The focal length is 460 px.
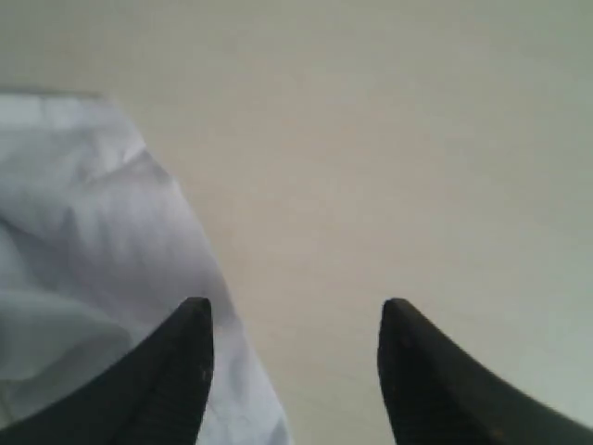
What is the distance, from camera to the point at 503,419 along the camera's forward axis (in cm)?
6.7

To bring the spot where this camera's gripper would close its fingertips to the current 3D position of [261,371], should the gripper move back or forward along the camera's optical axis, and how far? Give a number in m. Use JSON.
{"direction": "forward", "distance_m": 0.048}

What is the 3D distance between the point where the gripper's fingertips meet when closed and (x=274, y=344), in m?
0.056

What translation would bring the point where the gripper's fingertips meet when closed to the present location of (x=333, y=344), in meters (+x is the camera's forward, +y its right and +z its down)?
(0.055, 0.015, 0.022)

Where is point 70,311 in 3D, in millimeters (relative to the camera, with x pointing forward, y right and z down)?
(160, -78, 37)

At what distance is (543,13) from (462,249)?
0.143 m

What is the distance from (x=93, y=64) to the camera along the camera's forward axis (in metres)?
0.195

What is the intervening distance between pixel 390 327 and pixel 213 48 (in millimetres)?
152

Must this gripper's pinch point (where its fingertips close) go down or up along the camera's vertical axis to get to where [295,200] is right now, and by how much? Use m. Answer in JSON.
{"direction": "up", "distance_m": 0.034}

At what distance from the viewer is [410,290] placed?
187 mm

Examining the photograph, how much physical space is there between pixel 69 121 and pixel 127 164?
0.030 meters

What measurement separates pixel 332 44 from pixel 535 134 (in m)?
0.106

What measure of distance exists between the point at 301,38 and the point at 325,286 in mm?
117

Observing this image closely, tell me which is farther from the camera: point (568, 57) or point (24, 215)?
point (568, 57)

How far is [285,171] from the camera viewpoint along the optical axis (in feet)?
0.638

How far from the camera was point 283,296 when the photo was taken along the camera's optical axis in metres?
0.178

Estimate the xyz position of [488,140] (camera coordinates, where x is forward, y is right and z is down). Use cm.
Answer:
(21.5, 9.0, -3.0)

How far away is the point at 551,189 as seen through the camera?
212 millimetres

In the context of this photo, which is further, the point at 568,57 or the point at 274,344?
the point at 568,57

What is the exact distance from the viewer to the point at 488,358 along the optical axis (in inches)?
7.24

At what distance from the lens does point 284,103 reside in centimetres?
20.4

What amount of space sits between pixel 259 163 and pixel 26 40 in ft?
0.364

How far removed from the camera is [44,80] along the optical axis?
0.190 metres

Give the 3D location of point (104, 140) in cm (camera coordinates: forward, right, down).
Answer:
(18.5, -7.7, -2.6)
